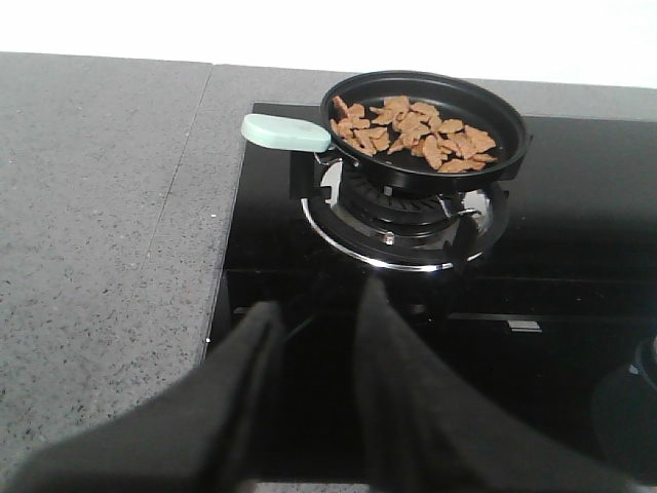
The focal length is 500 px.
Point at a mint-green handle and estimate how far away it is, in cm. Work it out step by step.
Position in the image: (274, 133)
Edges: (241, 127), (331, 140)
Apparent size = √((331 − 241)² + (140 − 127)²) = 91 px
True size ≈ 6.1 cm
Distance from the camera = focal length × true size ÷ apparent size = 500 × 6.1 ÷ 91 = 33.5 cm
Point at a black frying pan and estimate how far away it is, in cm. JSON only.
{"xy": [462, 100], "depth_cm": 45.4}
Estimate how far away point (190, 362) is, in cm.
32.8
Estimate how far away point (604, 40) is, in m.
0.65
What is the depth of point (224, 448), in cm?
6.6
